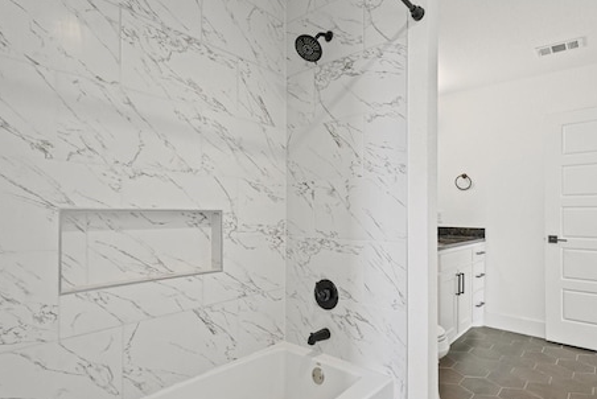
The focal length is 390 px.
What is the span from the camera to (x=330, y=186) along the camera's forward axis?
213 cm

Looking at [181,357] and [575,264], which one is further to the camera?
[575,264]

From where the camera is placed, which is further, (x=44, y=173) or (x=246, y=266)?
(x=246, y=266)

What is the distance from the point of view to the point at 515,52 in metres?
3.10

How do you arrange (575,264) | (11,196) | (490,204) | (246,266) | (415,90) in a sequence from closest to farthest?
(11,196)
(415,90)
(246,266)
(575,264)
(490,204)

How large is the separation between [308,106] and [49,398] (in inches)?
70.1

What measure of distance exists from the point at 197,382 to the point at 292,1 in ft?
7.15

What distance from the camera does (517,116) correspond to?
146 inches

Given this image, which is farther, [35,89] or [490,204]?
[490,204]

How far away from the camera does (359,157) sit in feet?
6.57

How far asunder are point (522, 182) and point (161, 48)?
11.2 feet

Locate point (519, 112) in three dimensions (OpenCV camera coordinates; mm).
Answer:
(2193, -853, 3684)

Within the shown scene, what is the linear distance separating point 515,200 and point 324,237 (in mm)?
2548

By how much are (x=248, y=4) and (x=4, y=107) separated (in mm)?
1318

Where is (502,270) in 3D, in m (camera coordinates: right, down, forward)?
(2.08, 0.72, 3.75)

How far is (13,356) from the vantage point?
1.41m

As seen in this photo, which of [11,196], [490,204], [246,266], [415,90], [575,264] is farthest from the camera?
[490,204]

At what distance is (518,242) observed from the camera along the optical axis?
3.66 m

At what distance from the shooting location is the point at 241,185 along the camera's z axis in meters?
2.13

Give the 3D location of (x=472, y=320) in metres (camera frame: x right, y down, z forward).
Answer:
(1.71, 1.19, 3.62)

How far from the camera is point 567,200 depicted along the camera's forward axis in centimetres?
321

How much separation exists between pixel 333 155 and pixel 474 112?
264 centimetres

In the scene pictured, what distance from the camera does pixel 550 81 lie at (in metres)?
3.48
